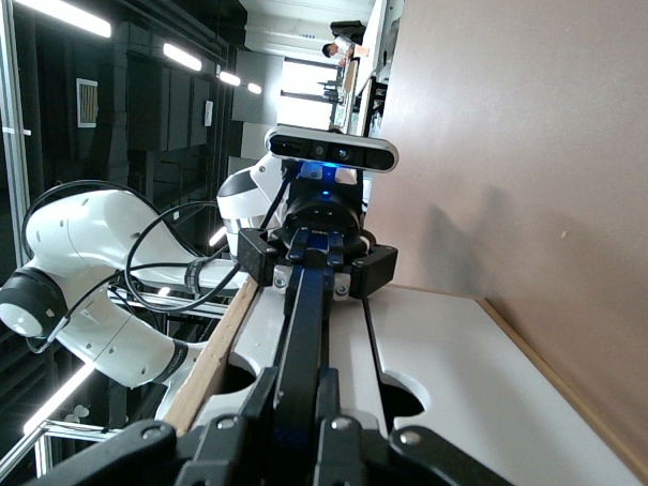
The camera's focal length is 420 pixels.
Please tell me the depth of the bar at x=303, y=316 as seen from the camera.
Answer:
Roughly 19.1 centimeters.
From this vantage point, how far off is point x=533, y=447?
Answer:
Roughly 17.2 centimeters.
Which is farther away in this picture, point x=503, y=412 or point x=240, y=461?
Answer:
Point x=503, y=412.
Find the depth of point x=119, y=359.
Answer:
Roughly 74.9 centimeters.
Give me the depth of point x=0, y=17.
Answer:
Roughly 121.2 centimeters.
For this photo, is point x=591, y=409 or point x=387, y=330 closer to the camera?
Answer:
Point x=591, y=409.
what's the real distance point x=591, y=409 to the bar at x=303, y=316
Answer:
Roughly 16.2 centimeters.
